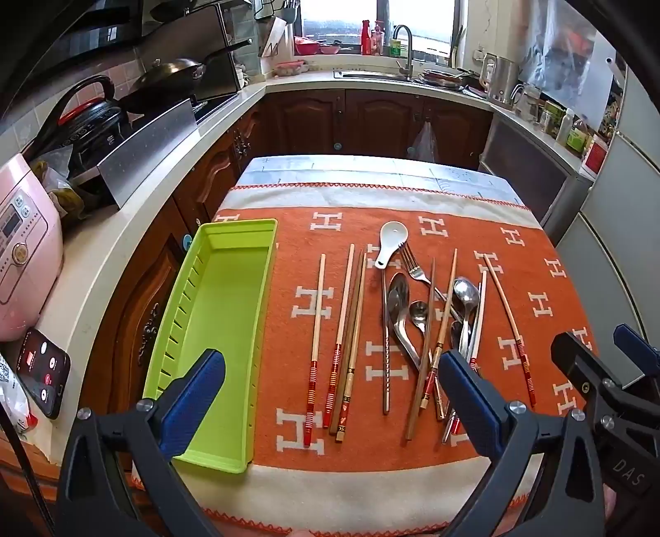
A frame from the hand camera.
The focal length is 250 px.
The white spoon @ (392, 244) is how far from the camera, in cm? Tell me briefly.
Close to 35.2cm.
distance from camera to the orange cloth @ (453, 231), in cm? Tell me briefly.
38.3cm, roughly.
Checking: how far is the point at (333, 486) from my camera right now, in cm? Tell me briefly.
Estimated at 18.0cm.
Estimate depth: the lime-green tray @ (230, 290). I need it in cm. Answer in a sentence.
Its depth is about 31.6cm.
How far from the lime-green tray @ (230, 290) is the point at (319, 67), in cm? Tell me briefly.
Estimated: 155.4cm.
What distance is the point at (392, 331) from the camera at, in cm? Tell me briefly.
28.0cm, roughly.
